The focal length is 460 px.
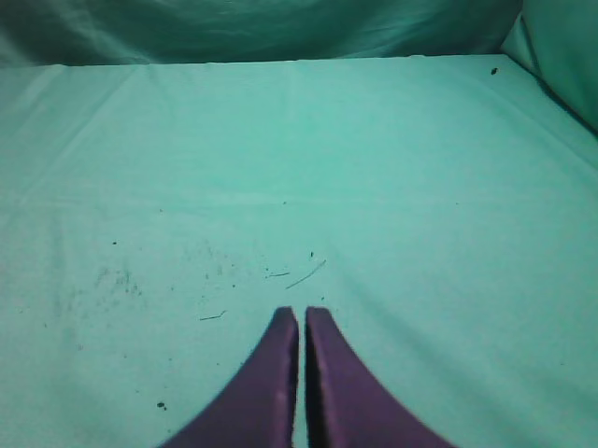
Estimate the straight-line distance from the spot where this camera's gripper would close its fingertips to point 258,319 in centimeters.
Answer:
18.0

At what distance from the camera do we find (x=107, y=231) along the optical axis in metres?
0.37

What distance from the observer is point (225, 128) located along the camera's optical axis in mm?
509

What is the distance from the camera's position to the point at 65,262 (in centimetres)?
34.5

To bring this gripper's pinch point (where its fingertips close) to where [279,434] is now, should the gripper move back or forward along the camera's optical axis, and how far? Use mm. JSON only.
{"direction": "back", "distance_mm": 56}

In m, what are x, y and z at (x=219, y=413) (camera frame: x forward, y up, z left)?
(0.071, -0.032, 0.013)

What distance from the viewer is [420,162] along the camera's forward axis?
1.417 feet

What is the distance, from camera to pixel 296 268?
0.33m

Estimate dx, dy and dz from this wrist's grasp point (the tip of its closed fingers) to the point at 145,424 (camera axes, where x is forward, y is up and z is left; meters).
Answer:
(0.121, -0.088, 0.080)

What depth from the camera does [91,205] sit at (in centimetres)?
40.3

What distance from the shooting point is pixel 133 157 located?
0.47 meters

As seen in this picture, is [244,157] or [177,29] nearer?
[244,157]

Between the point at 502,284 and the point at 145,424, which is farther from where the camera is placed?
the point at 502,284

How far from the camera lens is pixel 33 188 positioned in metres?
0.43

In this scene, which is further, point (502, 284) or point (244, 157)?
point (244, 157)

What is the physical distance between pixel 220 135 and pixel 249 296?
0.24 m

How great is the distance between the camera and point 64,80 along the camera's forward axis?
2.135ft

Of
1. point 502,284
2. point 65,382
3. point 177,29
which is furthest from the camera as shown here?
point 177,29

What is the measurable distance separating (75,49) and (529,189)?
0.67 metres

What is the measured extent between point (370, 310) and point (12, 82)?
0.64m

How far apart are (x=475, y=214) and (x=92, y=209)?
31.9cm

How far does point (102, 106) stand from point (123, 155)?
139 mm

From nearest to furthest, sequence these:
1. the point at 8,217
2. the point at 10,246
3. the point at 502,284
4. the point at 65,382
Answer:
the point at 65,382 → the point at 502,284 → the point at 10,246 → the point at 8,217

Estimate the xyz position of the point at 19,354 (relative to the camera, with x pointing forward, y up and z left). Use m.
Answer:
(0.281, -0.090, 0.172)

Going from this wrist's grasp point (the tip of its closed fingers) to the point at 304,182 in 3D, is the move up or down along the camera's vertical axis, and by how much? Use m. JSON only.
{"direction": "up", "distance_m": 0.048}

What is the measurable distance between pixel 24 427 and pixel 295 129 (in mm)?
354

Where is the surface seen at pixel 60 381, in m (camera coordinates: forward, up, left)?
(0.265, -0.100, 0.138)
